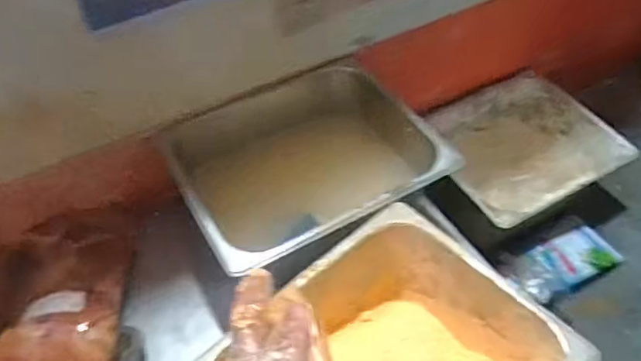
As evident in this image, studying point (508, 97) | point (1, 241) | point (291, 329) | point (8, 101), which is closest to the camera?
point (291, 329)

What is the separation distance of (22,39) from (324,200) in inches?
17.48

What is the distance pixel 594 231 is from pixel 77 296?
0.864 metres

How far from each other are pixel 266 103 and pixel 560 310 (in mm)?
573

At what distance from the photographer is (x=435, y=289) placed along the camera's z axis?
2.246 feet

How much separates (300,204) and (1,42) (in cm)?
43.3

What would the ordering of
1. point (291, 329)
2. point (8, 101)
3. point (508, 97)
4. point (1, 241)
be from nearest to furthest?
point (291, 329), point (8, 101), point (1, 241), point (508, 97)

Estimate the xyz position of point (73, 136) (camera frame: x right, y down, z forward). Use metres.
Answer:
(-0.294, -0.052, 0.673)

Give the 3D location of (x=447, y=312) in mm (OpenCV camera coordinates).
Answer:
(155, 161, 686)

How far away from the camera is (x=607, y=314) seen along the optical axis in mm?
917

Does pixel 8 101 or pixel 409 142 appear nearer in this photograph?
pixel 8 101

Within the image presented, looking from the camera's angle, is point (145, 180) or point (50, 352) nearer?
point (50, 352)

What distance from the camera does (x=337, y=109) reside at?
0.826 m

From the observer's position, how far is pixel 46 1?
572mm

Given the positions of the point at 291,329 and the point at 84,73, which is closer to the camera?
the point at 291,329

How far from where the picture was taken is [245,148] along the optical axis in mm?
801

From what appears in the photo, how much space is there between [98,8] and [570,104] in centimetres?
85.3

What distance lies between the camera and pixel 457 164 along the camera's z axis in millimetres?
716

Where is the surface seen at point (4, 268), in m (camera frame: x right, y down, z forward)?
(-0.408, 0.113, 0.728)

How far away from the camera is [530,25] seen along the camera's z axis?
1040 mm

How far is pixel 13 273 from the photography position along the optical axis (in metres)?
0.735

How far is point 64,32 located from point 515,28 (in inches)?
30.14

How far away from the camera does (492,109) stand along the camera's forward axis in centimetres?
111.1
